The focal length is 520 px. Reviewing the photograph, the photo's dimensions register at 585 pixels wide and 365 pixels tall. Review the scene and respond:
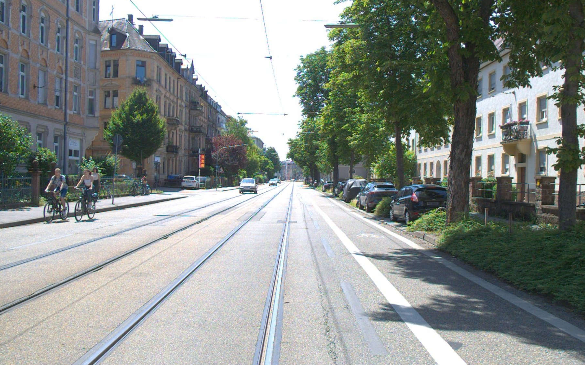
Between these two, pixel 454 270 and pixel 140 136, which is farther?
pixel 140 136

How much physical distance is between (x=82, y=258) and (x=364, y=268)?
5.04 metres

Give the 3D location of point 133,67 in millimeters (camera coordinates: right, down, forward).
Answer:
(-18734, -12980, 61823)

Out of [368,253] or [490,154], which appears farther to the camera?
[490,154]

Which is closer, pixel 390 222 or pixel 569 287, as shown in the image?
pixel 569 287

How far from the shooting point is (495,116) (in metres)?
38.4

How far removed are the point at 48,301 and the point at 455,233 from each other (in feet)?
29.2

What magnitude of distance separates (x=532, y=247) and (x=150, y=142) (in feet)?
140

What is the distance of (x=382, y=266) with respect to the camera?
9.35m

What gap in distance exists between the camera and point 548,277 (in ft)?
25.2

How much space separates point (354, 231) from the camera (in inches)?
629

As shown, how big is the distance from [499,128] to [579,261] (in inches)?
1288

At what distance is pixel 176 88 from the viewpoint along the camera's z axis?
7580 cm

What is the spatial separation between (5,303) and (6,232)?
8.13 metres

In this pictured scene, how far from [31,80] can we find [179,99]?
4274cm

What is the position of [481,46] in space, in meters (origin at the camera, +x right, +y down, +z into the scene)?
(4.88, -3.35, 13.47)

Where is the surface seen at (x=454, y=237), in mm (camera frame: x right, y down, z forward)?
(3764, 1214, 12138)

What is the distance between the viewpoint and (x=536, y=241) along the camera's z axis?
8584mm

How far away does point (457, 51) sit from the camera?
1694 centimetres

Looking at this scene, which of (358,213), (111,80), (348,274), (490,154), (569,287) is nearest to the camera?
(569,287)

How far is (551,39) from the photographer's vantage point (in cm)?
842

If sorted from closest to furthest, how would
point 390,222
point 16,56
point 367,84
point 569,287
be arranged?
point 569,287, point 390,222, point 367,84, point 16,56

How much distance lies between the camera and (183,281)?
7635 millimetres
